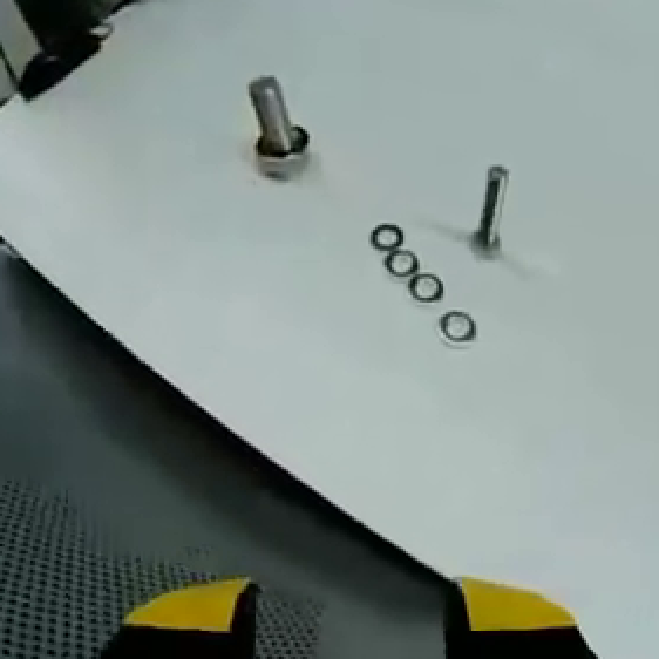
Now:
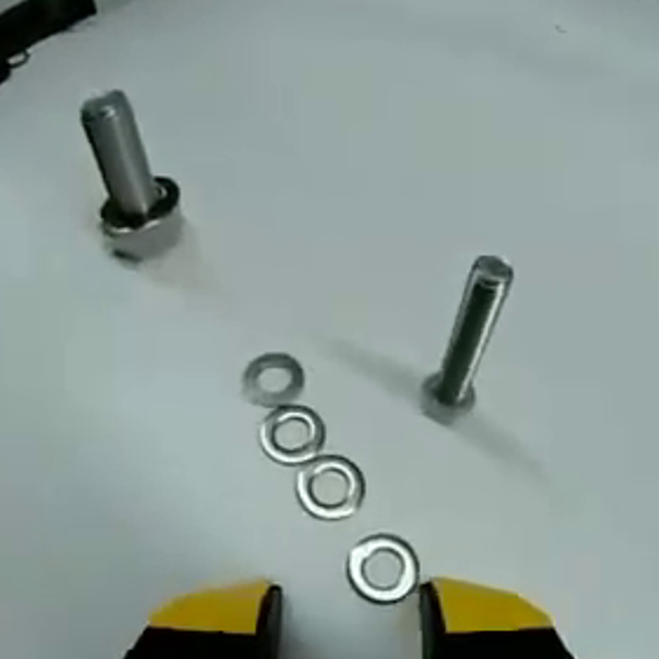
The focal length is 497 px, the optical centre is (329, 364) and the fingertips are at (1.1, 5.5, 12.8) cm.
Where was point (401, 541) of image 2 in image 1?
[468, 316]
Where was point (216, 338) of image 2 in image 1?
[345, 217]
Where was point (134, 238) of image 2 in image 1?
[282, 164]
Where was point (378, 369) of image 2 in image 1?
[448, 229]
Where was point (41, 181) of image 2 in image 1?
[181, 128]
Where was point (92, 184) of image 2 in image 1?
[246, 130]
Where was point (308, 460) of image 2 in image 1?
[410, 277]
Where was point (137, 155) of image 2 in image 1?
[283, 115]
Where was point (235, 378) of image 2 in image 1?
[363, 238]
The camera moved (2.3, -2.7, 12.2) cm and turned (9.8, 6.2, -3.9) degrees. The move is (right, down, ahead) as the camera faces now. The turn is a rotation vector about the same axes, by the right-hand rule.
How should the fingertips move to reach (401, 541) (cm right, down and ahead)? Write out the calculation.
Same point in image 1: (468, 316)
Lens distortion: too large to triangulate
Depth by eye ≈ 13.0 cm
Right of the camera ≈ 2.0 cm
Down from the camera ≈ 4.9 cm
From the fingertips = (right, down, depth) − fingertips = (2.0, 4.9, 13.0) − (1.1, 5.5, 12.8) = (0.9, -0.6, 0.2) cm
Between the fingers? yes
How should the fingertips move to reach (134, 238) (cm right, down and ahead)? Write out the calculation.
Same point in image 1: (282, 164)
Lens distortion: too large to triangulate
Depth by eye ≈ 18.3 cm
Right of the camera ≈ -7.8 cm
Down from the camera ≈ -5.1 cm
From the fingertips = (right, down, depth) − fingertips = (-7.8, -5.1, 18.3) − (1.1, 5.5, 12.8) = (-8.9, -10.6, 5.5) cm
Between the fingers? no
